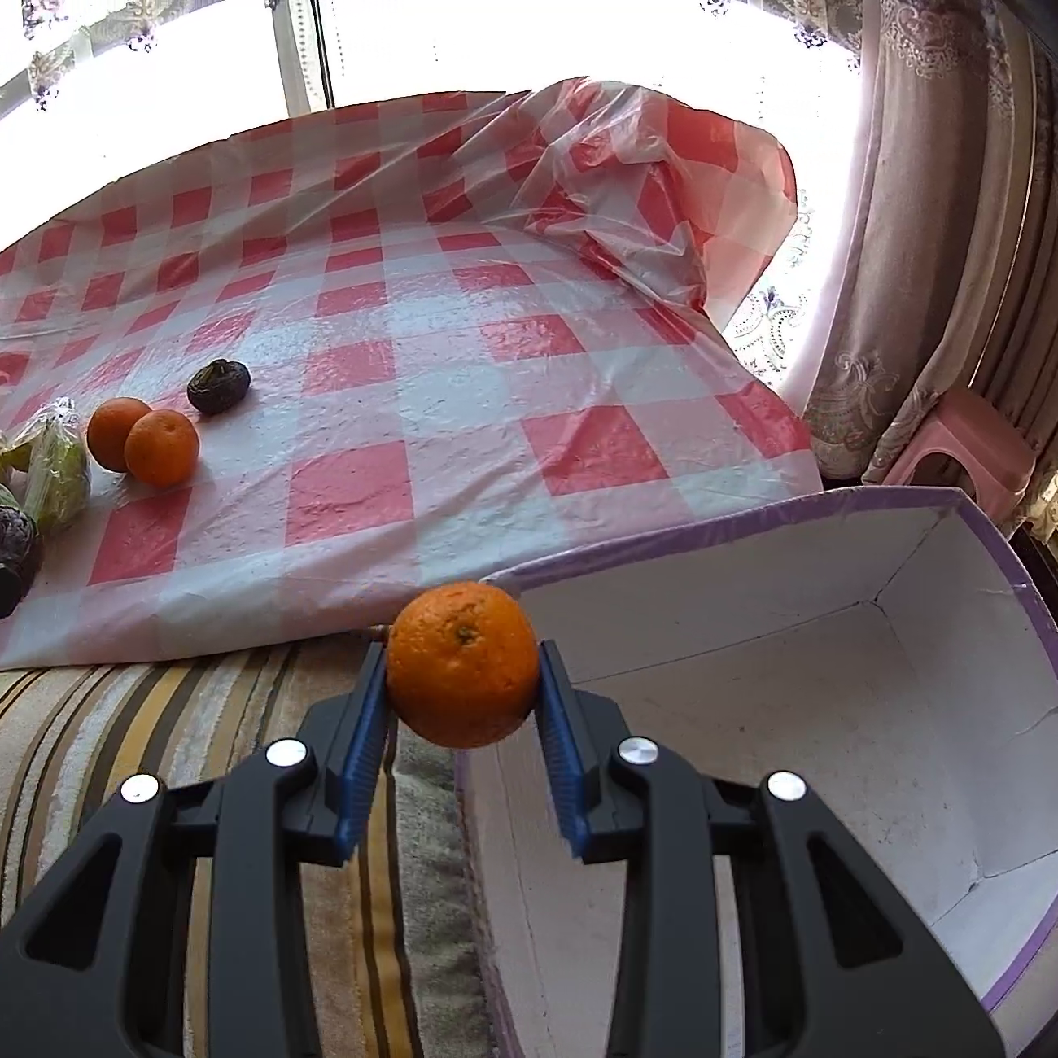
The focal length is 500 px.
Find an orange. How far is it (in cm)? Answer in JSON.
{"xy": [464, 664], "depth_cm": 10.0}
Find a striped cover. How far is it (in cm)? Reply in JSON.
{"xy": [142, 733], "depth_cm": 14.3}
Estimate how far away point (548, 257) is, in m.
0.393
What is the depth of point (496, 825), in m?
0.216
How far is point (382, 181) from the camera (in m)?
0.481
